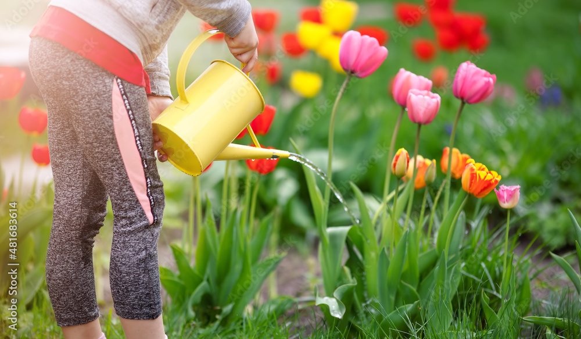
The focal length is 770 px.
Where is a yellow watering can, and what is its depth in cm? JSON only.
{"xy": [211, 116], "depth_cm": 117.6}
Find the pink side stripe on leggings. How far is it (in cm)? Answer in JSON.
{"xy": [129, 150], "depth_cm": 111.7}
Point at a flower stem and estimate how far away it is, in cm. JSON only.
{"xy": [330, 146], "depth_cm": 139.5}
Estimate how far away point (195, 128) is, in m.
1.153
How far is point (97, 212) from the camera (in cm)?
120.8
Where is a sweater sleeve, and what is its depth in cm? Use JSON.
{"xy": [159, 75], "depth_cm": 126.7}
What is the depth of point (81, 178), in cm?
117.6
